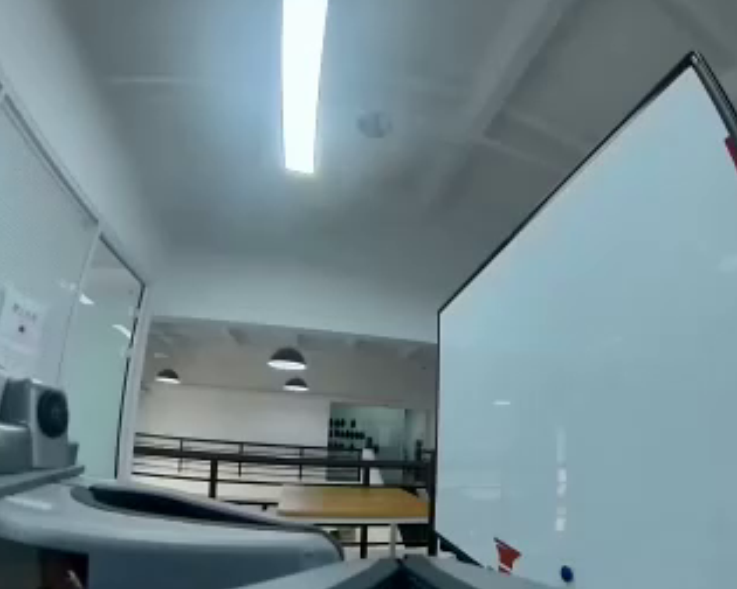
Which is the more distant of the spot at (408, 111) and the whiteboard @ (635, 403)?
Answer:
the spot at (408, 111)
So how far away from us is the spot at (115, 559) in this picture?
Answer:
around 0.2 ft
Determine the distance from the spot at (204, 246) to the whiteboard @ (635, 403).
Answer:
around 11.7 ft
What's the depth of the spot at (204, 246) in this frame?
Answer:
around 11.0 ft
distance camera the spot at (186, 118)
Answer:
around 7.7 ft
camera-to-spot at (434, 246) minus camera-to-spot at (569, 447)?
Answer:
around 9.5 ft
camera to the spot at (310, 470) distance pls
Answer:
around 12.4 ft
